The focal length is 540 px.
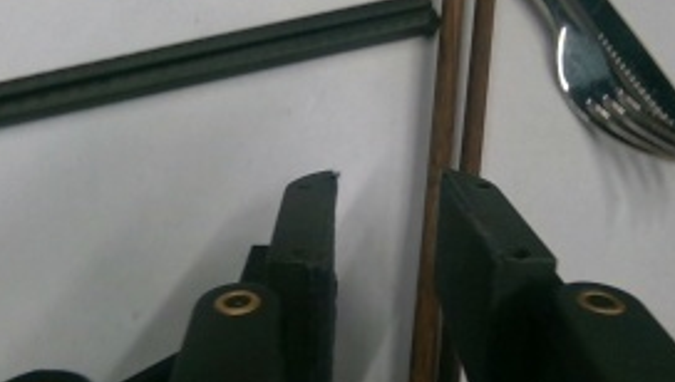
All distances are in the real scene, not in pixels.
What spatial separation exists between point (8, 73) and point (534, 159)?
0.470 ft

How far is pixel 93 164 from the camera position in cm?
13.0

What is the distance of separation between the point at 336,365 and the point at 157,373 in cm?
6.0

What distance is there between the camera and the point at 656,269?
14.3 centimetres

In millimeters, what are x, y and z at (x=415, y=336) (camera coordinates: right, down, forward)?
(17, 32, 120)

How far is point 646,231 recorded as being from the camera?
0.148 m

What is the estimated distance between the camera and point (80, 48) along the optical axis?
0.143 metres

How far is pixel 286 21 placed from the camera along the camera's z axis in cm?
15.5

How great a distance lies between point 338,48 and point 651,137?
9.7 centimetres

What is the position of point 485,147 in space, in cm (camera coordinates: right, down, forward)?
(4.2, -1.2, 15.2)

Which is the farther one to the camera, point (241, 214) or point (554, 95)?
point (554, 95)

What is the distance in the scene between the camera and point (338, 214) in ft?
0.445

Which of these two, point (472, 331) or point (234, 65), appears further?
point (234, 65)

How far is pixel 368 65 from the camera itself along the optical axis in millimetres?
158

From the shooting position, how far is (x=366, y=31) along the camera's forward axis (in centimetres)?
15.8

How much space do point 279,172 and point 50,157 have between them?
0.055m
